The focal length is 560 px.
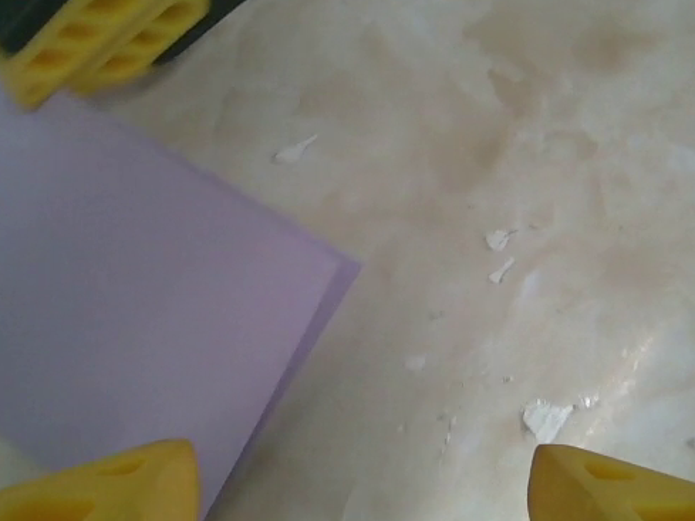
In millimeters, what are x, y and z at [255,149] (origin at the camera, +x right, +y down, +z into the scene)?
(-30, -36, 184)

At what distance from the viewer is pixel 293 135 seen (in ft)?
0.61

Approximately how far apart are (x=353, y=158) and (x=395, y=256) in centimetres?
3.6

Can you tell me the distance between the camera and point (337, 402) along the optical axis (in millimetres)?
166

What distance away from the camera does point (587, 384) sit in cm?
16.8

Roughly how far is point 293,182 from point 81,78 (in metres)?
0.07

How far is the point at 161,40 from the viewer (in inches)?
5.73

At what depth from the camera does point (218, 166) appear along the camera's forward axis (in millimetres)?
182

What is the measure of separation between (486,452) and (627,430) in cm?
4.4

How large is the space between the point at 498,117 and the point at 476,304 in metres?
0.07

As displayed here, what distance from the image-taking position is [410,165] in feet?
0.60

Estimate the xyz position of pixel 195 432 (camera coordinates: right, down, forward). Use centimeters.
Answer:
(-4.4, 5.0, 16.3)

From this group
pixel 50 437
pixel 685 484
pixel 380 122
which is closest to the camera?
pixel 685 484

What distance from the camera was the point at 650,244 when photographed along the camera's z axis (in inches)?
7.04

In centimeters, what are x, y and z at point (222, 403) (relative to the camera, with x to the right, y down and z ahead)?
(-3.7, 4.2, 16.5)

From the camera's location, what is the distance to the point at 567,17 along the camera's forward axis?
0.20 m

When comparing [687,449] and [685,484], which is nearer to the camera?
[685,484]

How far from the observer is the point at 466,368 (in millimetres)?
169

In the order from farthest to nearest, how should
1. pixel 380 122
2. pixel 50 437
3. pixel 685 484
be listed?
pixel 380 122 → pixel 50 437 → pixel 685 484

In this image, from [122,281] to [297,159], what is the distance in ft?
0.22

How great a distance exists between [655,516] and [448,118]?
143mm

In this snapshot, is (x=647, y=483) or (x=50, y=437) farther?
(x=50, y=437)
